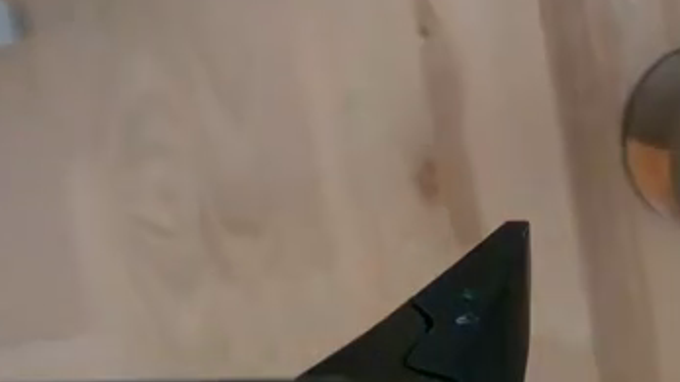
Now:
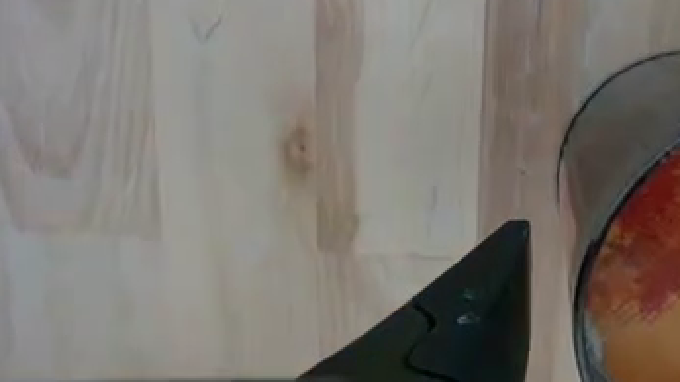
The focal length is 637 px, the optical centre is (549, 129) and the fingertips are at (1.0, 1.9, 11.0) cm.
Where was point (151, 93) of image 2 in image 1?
[314, 158]
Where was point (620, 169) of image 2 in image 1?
[677, 125]
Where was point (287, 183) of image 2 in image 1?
[424, 204]
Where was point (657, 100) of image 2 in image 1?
out of view
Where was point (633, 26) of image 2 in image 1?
[653, 34]
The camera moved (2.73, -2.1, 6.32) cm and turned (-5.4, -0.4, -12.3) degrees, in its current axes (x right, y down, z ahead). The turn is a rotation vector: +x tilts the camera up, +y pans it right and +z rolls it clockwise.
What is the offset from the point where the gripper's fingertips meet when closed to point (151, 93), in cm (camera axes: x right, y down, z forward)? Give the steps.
Same point in image 1: (314, 158)
Lens distortion: small
With the camera's turn undone = (314, 158) rotated by (5.4, 0.4, 12.3) degrees = (324, 48)
Shift in x = 324 - 151 = 173 px
Pixels from centre = 324 - 549 = -225 px
Depth = (focal length * move right - pixels from centre * move ahead) / shift = (637 * 2.73 - (-225) * 6.32) / 173 = (1739.01 - (-1422)) / 173 = 3161.01 / 173 = 18.3 cm
Right of the camera ~ -11.6 cm
Down from the camera ~ -1.0 cm
From the fingertips = (right, down, depth) - fingertips = (-11.6, -1.0, 18.3) - (1.0, 1.9, 11.0) = (-12.6, -2.9, 7.3) cm
Is that point where the fingertips would close? no
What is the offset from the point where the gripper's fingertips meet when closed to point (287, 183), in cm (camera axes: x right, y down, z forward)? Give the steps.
Same point in image 1: (424, 204)
Lens distortion: small
With the camera's turn undone = (424, 204) rotated by (5.4, 0.4, 12.3) degrees = (423, 116)
Shift in x = 423 - 287 = 136 px
Pixels from centre = 423 - 549 = -126 px
Depth = (focal length * move right - pixels from centre * move ahead) / shift = (637 * 2.73 - (-126) * 6.32) / 136 = (1739.01 - (-796.32)) / 136 = 2535.33 / 136 = 18.6 cm
Right of the camera = (x - centre x) * depth / focal length = (287 - 549) * 18.6 / 637 = -7.7 cm
Down from the camera = (y - centre y) * depth / focal length = (183 - 129) * 18.6 / 637 = 1.6 cm
From the fingertips = (right, down, depth) - fingertips = (-7.7, 1.6, 18.6) - (1.0, 1.9, 11.0) = (-8.7, -0.3, 7.6) cm
Is that point where the fingertips would close? no
